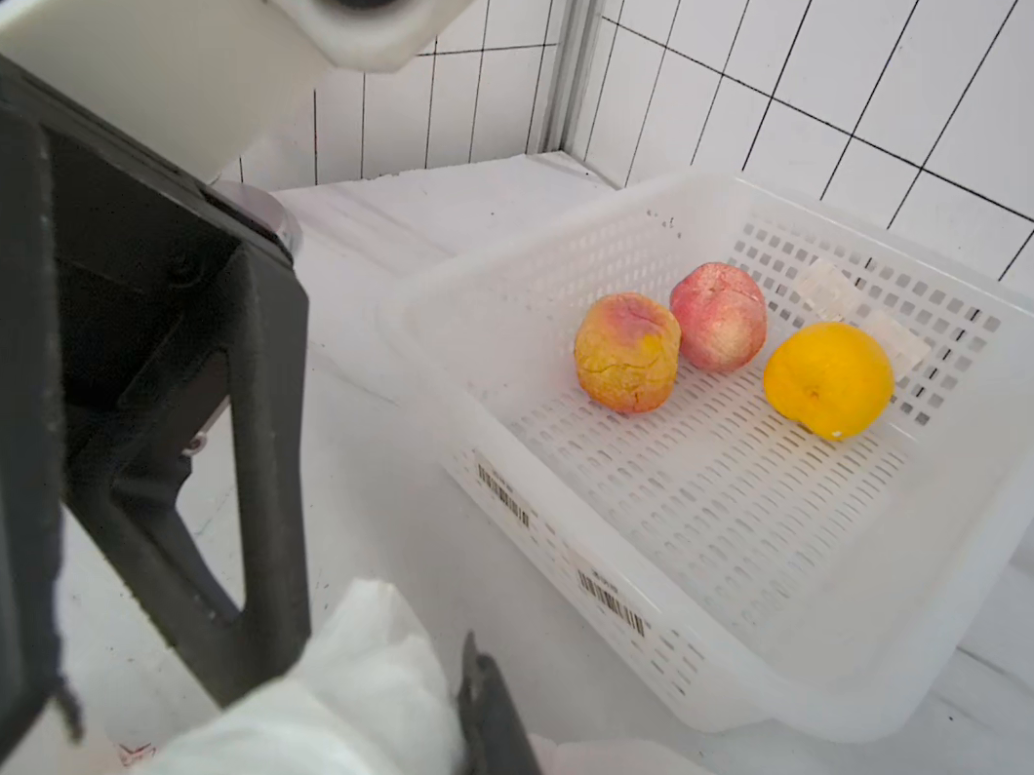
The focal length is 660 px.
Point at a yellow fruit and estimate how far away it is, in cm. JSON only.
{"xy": [828, 379], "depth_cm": 42.4}
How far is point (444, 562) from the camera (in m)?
0.36
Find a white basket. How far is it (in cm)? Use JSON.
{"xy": [782, 565], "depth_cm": 37.5}
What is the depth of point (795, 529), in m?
0.40
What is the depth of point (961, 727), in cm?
31.9
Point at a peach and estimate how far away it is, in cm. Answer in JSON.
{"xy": [626, 342], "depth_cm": 42.4}
